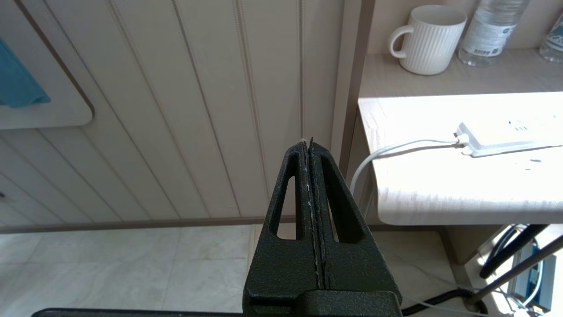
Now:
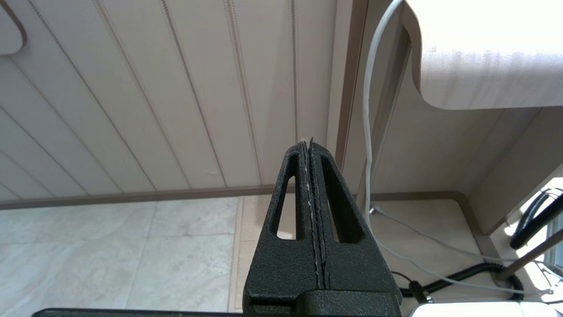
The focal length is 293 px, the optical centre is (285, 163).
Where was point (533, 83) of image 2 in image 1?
[442, 218]
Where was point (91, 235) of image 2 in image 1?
[126, 257]
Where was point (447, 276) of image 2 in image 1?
[425, 301]
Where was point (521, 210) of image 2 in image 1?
[493, 242]
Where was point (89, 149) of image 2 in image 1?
[128, 188]
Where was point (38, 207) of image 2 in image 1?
[79, 230]
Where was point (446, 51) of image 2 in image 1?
[390, 203]
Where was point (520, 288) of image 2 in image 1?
[485, 312]
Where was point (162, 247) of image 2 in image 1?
[187, 269]
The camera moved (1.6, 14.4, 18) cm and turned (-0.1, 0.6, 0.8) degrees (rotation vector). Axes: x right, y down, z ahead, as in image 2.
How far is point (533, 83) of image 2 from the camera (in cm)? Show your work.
Match in image 1: (442, 218)
Lens distortion: small
With the camera's turn undone = (442, 218) rotated by (0.1, -0.6, -0.8) degrees = (439, 215)
Parallax in y = 215 - 83 = 132 px
Pixels from centre = 215 - 163 = 52 px
Depth = (focal length * move down - pixels from centre * move ahead) / parallax = (293 * 14.4 - 52 * 18) / 132 = (4219.2 - 936) / 132 = 3283.2 / 132 = 24.9 cm
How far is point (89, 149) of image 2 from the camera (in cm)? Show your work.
Match in image 1: (128, 188)
Lens distortion: small
With the camera's turn undone = (128, 188) rotated by (0.1, -0.6, -0.8) degrees = (124, 190)
Parallax in y = 190 - 149 = 41 px
Pixels from centre = 190 - 163 = 27 px
Depth = (focal length * move down - pixels from centre * move ahead) / parallax = (293 * 14.4 - 27 * 18) / 41 = (4219.2 - 486) / 41 = 3733.2 / 41 = 91.1 cm
